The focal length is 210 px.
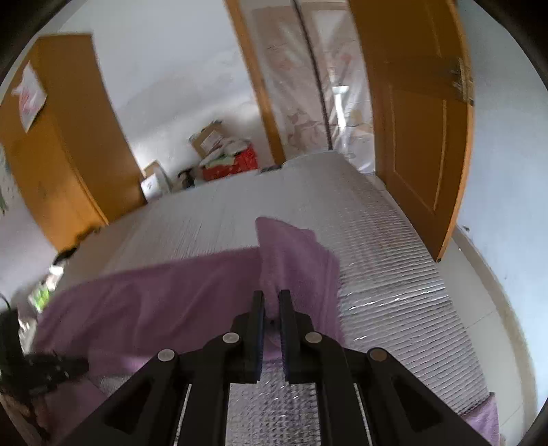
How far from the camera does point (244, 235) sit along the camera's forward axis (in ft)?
0.89

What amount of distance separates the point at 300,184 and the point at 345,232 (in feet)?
0.47

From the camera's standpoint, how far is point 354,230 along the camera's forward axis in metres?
0.23

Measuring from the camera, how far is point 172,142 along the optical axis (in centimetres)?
117.6

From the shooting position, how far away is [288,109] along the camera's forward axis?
4.324ft

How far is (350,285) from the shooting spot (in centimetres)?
17.7

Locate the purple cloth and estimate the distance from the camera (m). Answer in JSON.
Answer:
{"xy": [153, 291], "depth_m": 0.220}

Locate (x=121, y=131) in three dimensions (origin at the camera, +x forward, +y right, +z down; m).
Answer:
(1.036, -1.051, -0.755)

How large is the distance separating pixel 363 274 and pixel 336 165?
255mm

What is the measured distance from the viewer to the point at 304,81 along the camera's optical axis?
3.863 feet

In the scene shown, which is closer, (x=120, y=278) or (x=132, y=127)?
(x=120, y=278)

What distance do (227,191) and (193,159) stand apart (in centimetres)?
107.5

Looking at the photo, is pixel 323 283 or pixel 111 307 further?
pixel 111 307

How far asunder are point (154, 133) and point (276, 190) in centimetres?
127.5

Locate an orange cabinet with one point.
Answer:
(62, 154)

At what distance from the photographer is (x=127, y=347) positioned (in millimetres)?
165

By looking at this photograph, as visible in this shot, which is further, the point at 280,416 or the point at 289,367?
the point at 280,416

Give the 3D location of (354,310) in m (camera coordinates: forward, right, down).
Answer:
(0.158, 0.069, 0.058)

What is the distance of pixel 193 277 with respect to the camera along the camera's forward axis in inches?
8.80
